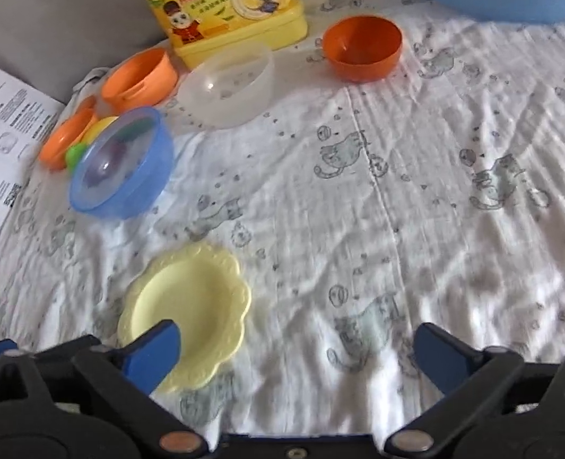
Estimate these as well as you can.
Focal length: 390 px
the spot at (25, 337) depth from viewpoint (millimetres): 292
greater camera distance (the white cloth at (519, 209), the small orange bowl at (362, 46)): small orange bowl
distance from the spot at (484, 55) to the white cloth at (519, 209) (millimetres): 159
